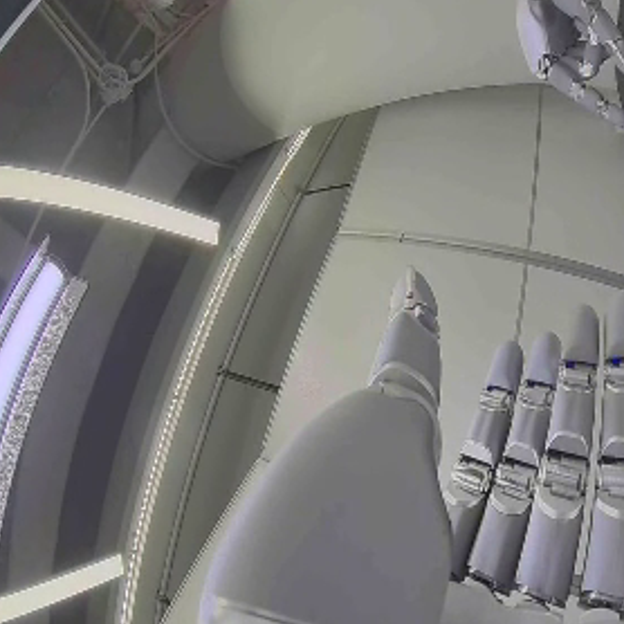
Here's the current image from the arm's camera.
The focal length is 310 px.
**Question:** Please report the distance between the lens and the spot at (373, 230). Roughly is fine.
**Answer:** I'd say 130 centimetres.

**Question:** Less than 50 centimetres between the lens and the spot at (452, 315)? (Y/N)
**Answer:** N

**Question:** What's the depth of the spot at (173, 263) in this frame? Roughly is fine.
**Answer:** About 201 centimetres from the camera.

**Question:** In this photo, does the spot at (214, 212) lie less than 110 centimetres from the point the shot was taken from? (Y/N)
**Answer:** N

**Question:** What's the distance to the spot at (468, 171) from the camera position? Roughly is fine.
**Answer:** It's 115 centimetres away.

